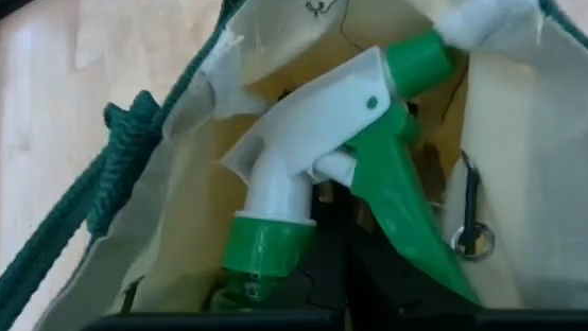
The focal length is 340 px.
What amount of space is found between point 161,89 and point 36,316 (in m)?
0.21

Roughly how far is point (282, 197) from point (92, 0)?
44.2 cm

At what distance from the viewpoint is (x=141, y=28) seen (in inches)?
14.48

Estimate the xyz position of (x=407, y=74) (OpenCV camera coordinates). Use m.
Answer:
(0.032, -0.026, 0.097)

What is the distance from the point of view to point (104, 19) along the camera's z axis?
1.292ft

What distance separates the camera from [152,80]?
334 mm

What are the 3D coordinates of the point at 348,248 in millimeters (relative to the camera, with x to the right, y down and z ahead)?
(14, 21, 86)

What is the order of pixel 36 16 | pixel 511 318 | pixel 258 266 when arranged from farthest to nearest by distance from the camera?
1. pixel 36 16
2. pixel 258 266
3. pixel 511 318

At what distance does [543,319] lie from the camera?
3.4cm

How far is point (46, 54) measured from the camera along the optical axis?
0.40 metres

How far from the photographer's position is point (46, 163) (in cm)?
33.8

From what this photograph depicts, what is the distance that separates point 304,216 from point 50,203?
0.31 m

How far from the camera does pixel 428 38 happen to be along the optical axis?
97mm

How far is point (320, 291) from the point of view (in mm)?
63

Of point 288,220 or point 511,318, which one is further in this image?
point 288,220

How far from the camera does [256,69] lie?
0.12 meters

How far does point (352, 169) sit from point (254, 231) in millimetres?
33

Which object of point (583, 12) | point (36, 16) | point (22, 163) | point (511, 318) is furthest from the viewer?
point (36, 16)

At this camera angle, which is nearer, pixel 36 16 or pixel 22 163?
pixel 22 163

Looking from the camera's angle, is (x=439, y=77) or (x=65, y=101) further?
(x=65, y=101)

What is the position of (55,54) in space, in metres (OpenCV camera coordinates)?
(-0.268, -0.125, 0.398)
